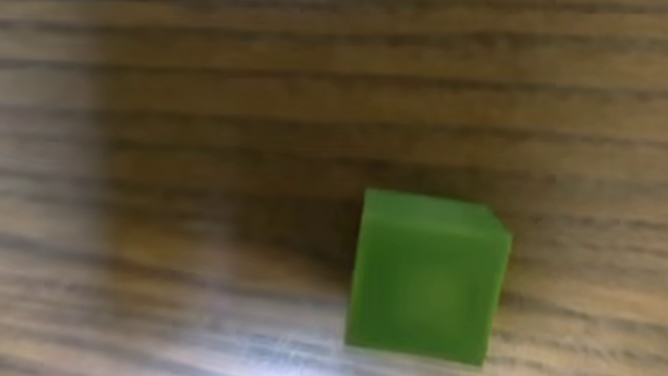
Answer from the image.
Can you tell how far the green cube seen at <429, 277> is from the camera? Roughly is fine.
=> approximately 0.12 m
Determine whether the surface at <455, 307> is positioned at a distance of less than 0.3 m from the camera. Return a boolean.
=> true
